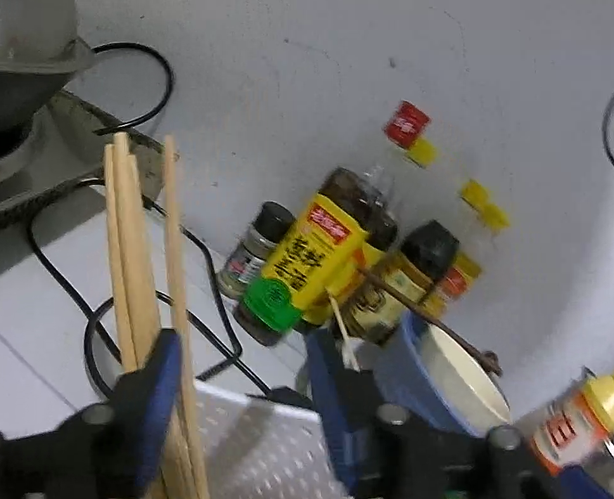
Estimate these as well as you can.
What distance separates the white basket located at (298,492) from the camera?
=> Around 16.0 cm.
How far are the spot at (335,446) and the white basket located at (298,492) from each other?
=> It's about 10.6 cm.
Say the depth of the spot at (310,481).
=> 15.9 cm, roughly.
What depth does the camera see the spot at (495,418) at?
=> 26.5 cm from the camera.
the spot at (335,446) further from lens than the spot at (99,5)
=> Nope.
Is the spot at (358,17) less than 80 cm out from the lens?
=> Yep.
